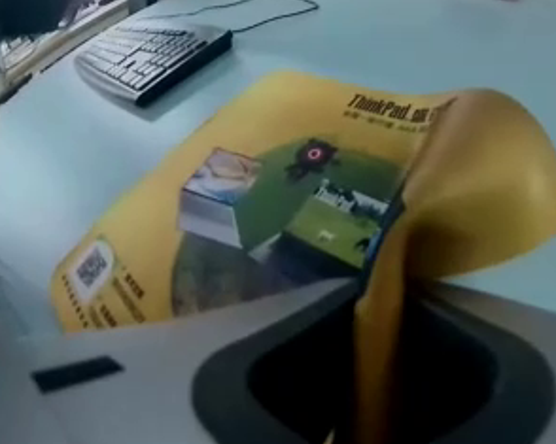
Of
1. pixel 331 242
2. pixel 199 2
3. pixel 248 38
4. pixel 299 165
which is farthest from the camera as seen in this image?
pixel 199 2

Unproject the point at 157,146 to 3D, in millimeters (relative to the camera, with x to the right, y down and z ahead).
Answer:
(-102, -57, 239)

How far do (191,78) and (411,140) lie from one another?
25.4 cm

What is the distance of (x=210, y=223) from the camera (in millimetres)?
173

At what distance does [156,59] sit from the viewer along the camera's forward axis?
0.32 m

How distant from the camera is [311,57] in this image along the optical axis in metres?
0.25

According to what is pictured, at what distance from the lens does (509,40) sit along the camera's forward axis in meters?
0.17

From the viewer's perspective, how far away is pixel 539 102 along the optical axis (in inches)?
5.17

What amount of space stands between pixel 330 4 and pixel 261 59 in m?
0.17

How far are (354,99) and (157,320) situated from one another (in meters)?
0.18

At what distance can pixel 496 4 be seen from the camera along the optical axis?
215mm

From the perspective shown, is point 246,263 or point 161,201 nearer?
point 246,263

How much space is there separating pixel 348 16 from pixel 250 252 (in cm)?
31.3

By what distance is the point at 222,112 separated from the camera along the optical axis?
9.23 inches

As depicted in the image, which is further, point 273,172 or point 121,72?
point 121,72

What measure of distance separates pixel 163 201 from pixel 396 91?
0.18 meters

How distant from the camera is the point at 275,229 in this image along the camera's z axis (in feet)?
0.51

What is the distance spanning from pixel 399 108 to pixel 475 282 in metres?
0.12

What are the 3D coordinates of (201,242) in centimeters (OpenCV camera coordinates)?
(-4.2, 1.2, 16.8)

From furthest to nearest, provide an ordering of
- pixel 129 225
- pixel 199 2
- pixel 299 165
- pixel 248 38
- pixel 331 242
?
pixel 199 2 > pixel 248 38 > pixel 129 225 > pixel 299 165 > pixel 331 242

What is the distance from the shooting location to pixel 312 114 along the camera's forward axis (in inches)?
7.72

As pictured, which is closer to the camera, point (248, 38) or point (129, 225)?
point (129, 225)

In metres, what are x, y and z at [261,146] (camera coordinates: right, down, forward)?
(-0.012, -0.050, 0.194)
